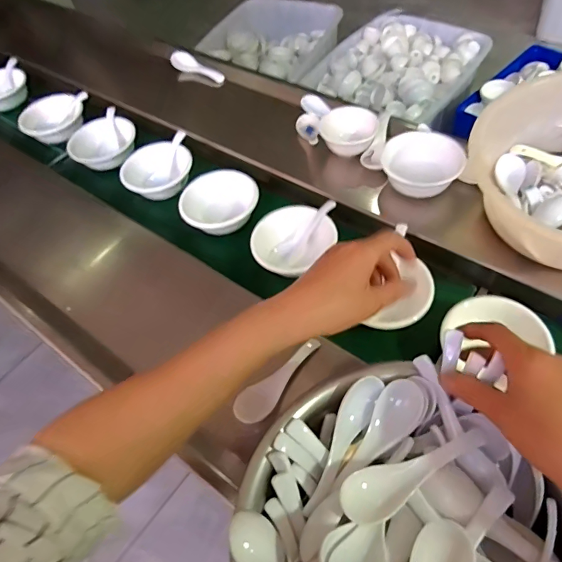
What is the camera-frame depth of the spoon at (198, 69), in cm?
83.3
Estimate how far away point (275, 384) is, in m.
0.445
